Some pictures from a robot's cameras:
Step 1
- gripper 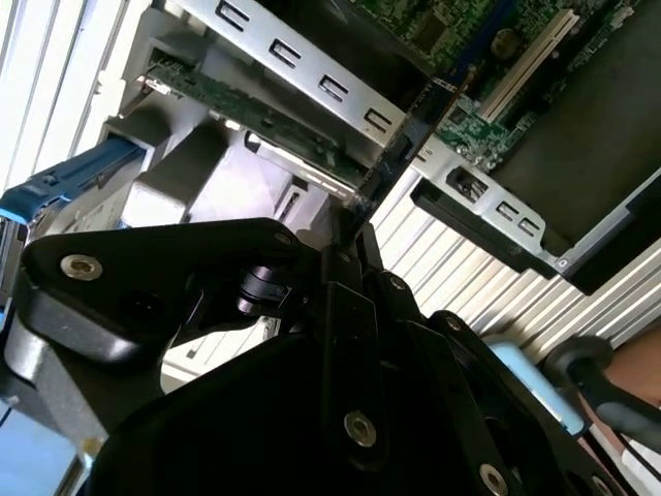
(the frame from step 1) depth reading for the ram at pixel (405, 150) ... 14 centimetres
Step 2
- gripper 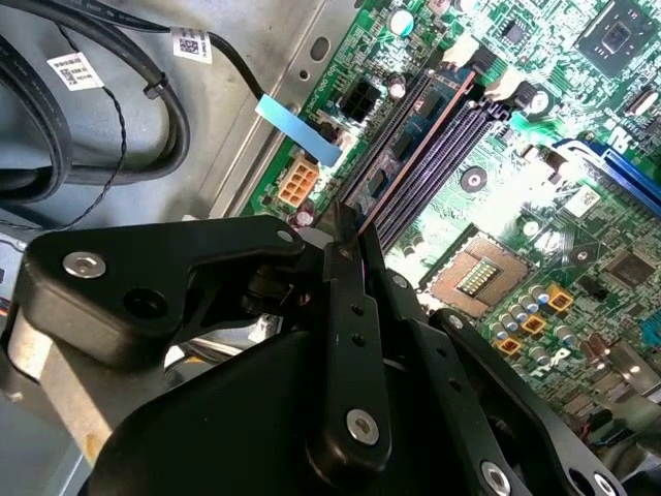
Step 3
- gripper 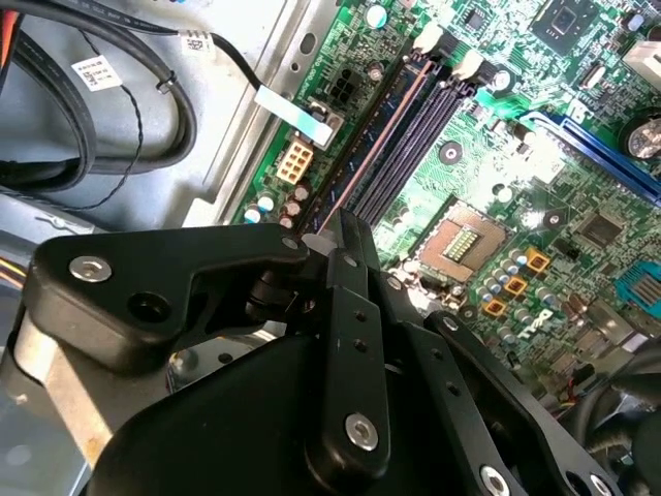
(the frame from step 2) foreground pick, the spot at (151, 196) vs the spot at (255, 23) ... The spot at (255, 23)
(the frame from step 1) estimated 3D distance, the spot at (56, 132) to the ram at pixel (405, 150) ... 32 centimetres
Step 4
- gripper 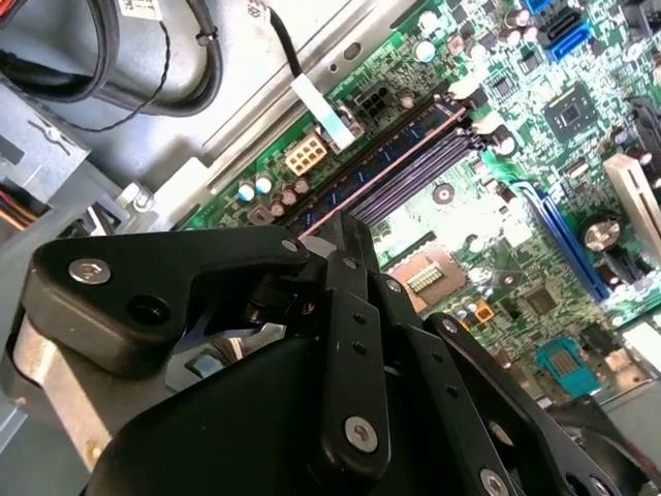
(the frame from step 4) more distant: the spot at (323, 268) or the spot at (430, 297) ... The spot at (430, 297)
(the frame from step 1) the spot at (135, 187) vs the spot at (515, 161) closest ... The spot at (135, 187)
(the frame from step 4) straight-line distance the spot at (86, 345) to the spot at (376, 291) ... 8 centimetres
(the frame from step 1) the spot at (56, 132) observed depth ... 33 centimetres
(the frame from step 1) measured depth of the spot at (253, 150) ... 26 centimetres
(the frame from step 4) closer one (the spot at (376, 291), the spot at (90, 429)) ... The spot at (90, 429)
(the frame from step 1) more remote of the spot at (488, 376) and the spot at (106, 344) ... The spot at (488, 376)
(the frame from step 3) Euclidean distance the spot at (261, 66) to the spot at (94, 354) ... 16 centimetres
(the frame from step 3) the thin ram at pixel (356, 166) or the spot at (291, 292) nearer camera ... The spot at (291, 292)
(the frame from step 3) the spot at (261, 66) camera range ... 19 centimetres
